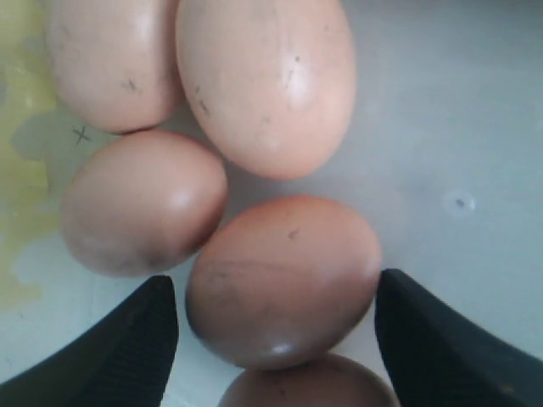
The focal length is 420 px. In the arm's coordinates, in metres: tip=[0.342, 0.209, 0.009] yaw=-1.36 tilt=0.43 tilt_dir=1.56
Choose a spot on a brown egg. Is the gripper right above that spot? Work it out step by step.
Brown egg: pixel (144, 203)
Spot straight below the gripper: (275, 304)
Error right in the picture ≈ -0.035 m
Error up in the picture ≈ 0.029 m
Picture right, in the arm's axes = (cos(yaw), sin(yaw)) = (cos(-1.36), sin(-1.36)) = (0.209, -0.978)
Picture up, in the arm's axes = (-sin(yaw), cos(yaw)) = (0.978, 0.209)
Move = error right × picture right + error up × picture up = -0.035 × (0.209, -0.978) + 0.029 × (0.978, 0.209) = (0.021, 0.040) m
Target = tip + move = (0.342, 0.209) + (0.021, 0.040) = (0.363, 0.249) m
Distance to move = √(0.021² + 0.040²) = 0.045 m
Lined up (within 0.02 m)? 0.045 ≥ 0.02, so no
